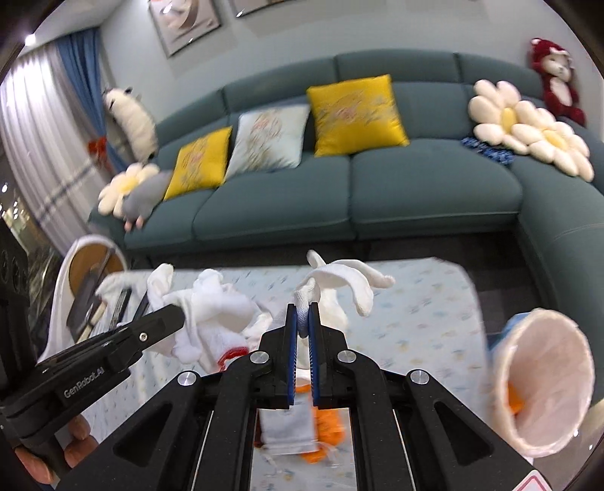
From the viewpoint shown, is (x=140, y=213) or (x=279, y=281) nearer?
(x=279, y=281)

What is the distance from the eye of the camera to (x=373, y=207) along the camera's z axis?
754mm

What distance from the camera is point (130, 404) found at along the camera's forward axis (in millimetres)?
334

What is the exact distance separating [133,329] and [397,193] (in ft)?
2.588

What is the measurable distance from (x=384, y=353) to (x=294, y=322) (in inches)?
11.51

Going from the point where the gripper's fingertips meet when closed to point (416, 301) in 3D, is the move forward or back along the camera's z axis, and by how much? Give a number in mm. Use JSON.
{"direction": "forward", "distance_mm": 248}

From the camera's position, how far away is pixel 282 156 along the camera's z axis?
0.997 m

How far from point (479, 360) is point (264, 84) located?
1.509m

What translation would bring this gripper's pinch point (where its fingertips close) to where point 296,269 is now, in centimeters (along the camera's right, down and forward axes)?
(-1.7, -0.3, 38.5)

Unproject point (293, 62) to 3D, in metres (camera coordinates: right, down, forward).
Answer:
(-0.057, -1.139, 1.047)

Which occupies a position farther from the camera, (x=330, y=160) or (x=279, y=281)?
(x=330, y=160)

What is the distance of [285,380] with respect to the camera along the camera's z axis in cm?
6.9

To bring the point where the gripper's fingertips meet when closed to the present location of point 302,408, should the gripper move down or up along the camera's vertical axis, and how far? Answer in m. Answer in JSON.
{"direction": "down", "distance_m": 0.179}

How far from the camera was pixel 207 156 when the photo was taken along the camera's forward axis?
1.164m

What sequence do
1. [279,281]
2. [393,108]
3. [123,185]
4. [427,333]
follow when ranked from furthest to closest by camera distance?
[123,185]
[393,108]
[279,281]
[427,333]

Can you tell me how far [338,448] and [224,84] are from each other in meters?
1.781

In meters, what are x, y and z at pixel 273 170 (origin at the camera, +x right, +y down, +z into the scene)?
(-0.138, -0.383, 1.025)

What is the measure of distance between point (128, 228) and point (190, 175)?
52.9 centimetres

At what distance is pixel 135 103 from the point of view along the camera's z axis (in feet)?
4.096

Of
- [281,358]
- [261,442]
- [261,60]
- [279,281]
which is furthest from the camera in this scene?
[261,60]

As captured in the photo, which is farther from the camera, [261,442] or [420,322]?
[420,322]

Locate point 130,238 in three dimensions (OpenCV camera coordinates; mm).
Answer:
(-1076, -96, 1162)

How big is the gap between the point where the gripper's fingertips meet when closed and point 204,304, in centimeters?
6.6

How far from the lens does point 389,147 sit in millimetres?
917

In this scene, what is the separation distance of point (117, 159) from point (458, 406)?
2197mm

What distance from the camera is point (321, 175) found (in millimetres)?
905

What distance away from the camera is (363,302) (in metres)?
0.125
